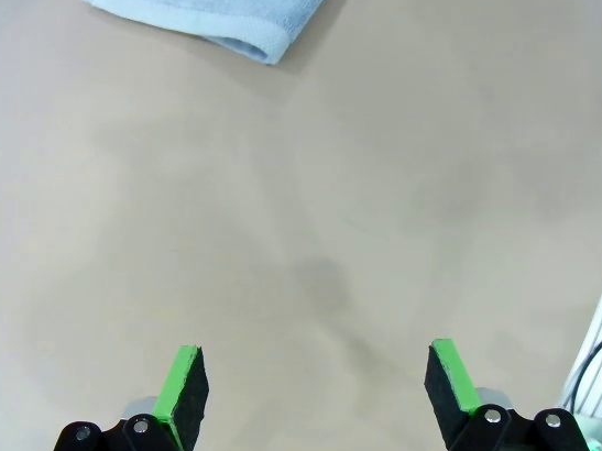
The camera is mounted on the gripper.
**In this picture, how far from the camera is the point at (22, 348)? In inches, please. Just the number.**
9.4

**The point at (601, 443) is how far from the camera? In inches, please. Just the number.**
13.8

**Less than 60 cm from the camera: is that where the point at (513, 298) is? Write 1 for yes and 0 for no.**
1

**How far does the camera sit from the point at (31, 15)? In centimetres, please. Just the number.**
24.2

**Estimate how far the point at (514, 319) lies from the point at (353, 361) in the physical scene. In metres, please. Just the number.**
0.113

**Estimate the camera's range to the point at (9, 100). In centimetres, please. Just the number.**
24.1

